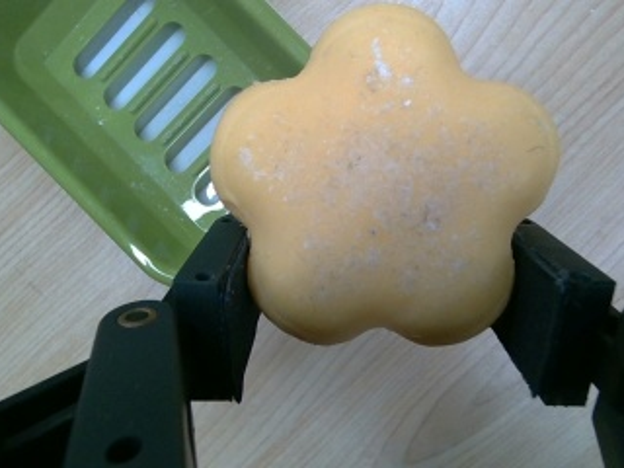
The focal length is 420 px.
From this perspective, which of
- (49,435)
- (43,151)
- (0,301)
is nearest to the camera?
(49,435)

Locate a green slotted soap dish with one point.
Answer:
(108, 108)

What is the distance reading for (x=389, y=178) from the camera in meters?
0.072

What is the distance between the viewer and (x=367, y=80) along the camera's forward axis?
7.2cm

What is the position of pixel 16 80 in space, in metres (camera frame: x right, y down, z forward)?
(-0.108, -0.056, 0.158)

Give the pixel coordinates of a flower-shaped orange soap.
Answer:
(385,176)

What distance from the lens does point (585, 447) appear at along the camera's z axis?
0.174m

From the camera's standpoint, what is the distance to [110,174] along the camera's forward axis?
0.532 ft

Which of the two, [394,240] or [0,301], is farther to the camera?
[0,301]

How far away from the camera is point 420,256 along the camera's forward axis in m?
0.074

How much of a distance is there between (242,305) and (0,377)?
0.586ft

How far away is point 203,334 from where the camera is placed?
0.240 feet

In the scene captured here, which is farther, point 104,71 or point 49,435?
point 104,71

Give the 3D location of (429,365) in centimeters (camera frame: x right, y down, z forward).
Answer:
(5.0, 5.6, 17.7)

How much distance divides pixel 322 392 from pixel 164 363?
0.440 ft

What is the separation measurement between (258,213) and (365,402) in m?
0.132

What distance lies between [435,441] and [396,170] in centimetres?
15.3

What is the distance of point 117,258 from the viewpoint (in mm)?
185

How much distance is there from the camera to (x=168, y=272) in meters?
0.145
